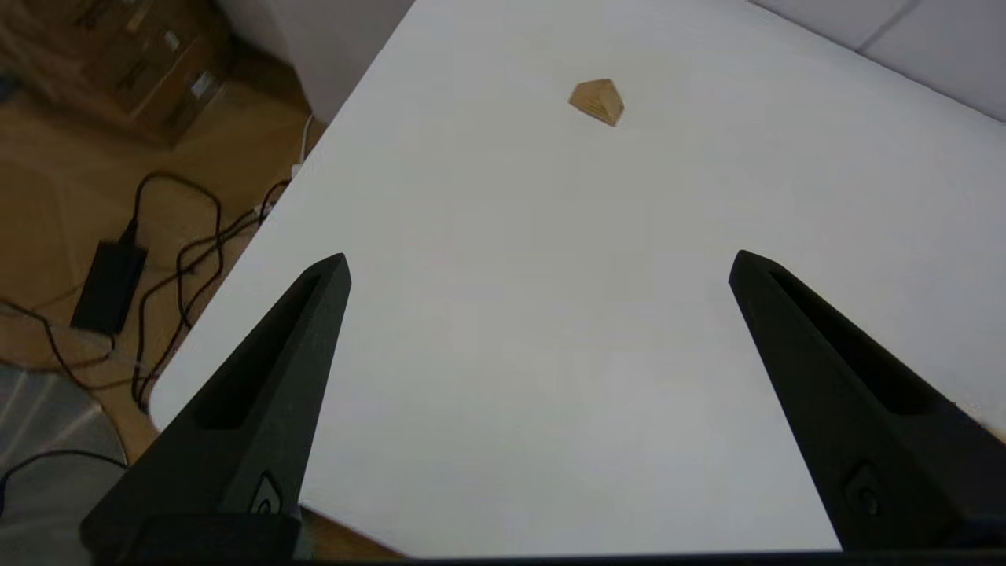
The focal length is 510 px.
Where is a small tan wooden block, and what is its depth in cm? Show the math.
Location: (595, 97)
Endpoints: (577, 85), (623, 109)
Span in the image = √((623 - 577)² + (109 - 85)²) = 52 px
Physical span ≈ 4.7 cm
Distance from the camera = focal length × physical span / span in the image = 510 × 4.7 / 52 = 46.1 cm
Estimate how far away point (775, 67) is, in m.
0.501
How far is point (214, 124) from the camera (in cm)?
118.3
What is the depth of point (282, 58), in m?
1.180
